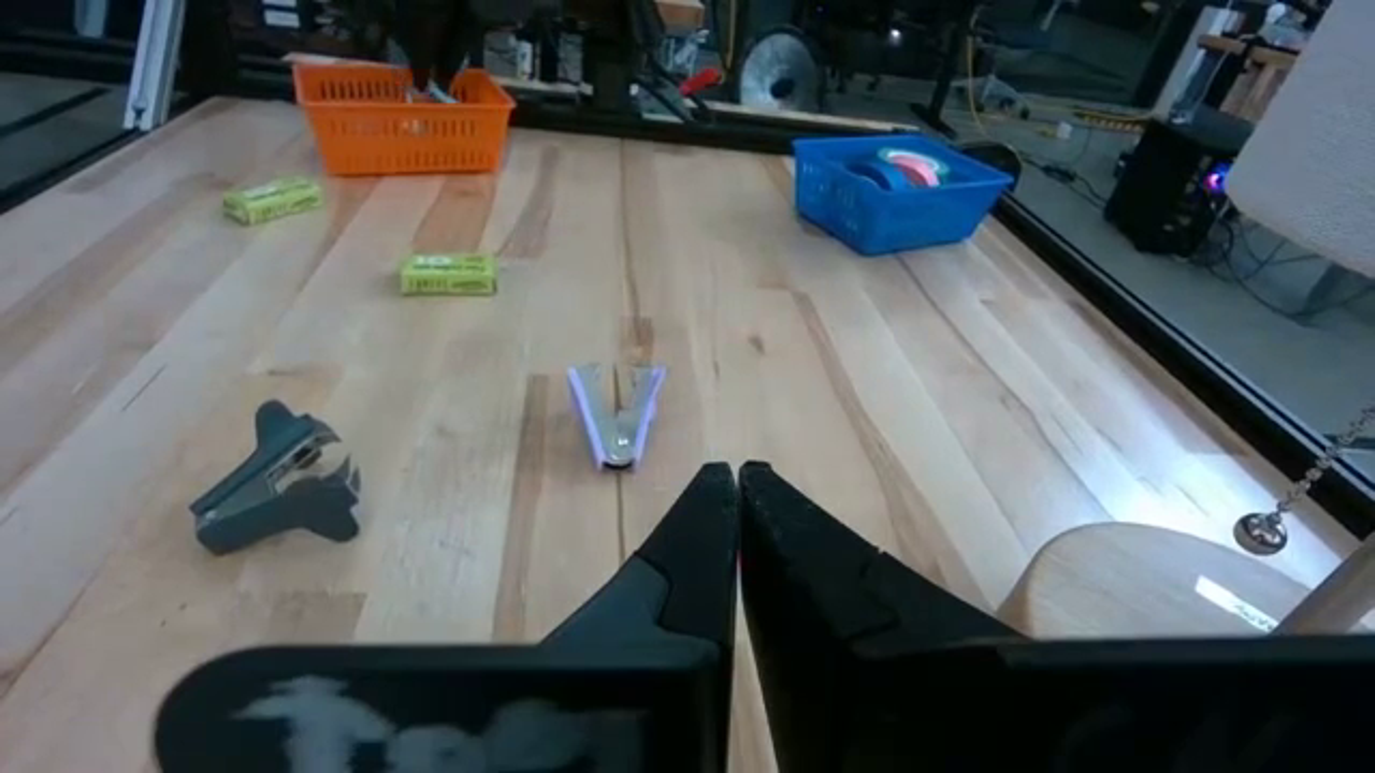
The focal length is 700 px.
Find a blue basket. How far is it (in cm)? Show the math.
Position in the image: (886, 222)
Edges: (795, 195), (1000, 195)
Size in pixels = 1000 − 795 = 205 px
True size ≈ 15.9 cm
Depth = focal length × true size / size in pixels = 700 × 15.9 / 205 = 54.3 cm
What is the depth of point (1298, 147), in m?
0.147
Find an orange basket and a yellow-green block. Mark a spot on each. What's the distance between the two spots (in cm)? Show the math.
Orange basket: at (383, 136), depth ≈ 51.5 cm
Yellow-green block: at (437, 275), depth ≈ 39.9 cm
Gap across the image ≈ 14.7 cm
Depth gap = 51.5 − 39.9 = 11.6 cm
Distance = √(gap across the image² + depth gap²) = √(14.7² + 11.6²) = 18.7 cm
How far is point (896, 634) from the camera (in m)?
0.058
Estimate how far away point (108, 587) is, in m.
0.228
